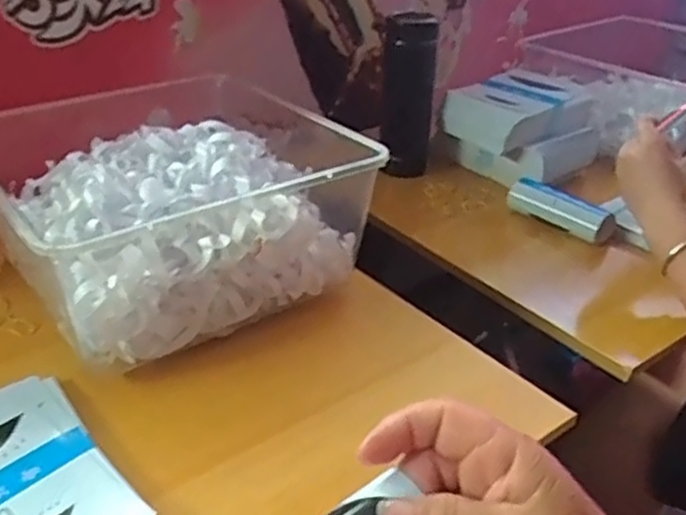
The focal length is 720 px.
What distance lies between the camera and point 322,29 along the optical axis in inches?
39.45

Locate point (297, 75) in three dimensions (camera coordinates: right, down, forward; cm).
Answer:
(-6.5, -25.8, 101.7)

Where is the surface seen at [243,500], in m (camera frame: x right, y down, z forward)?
(-0.066, 0.162, 0.477)

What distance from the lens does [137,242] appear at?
1.765 ft

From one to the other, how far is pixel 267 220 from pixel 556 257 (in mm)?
465

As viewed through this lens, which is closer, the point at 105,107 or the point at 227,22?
the point at 105,107

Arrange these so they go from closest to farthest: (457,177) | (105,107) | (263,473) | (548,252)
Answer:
(263,473) < (105,107) < (548,252) < (457,177)

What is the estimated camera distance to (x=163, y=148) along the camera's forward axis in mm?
644

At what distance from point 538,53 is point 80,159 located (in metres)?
0.75

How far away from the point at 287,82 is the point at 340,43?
10.1 centimetres

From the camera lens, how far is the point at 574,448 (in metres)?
1.12

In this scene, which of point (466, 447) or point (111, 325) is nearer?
point (466, 447)

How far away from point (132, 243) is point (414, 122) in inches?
22.02

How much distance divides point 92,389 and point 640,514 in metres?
0.94

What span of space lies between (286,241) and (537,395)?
0.787 ft

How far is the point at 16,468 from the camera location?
473 mm

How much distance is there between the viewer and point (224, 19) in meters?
0.93

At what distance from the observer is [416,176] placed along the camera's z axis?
3.461ft

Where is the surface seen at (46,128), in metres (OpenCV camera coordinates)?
(-0.287, -0.125, 0.686)

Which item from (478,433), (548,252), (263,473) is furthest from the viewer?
(548,252)

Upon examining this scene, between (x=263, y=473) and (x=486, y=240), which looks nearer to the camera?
(x=263, y=473)

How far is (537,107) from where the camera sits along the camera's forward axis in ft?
3.18

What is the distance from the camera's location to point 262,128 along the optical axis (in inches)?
40.40
